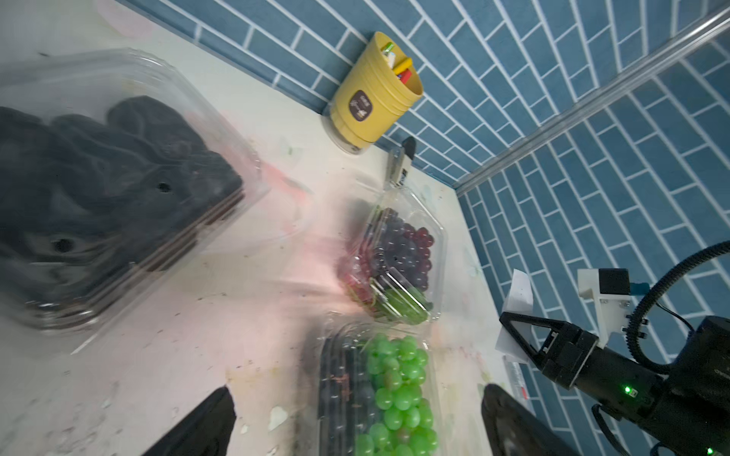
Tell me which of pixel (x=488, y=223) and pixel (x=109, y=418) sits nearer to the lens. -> pixel (x=109, y=418)
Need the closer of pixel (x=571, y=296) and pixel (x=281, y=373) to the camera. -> pixel (x=281, y=373)
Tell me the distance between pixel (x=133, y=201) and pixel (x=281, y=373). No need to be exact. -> ~8 inches
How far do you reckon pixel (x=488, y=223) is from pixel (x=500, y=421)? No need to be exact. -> ~32 inches
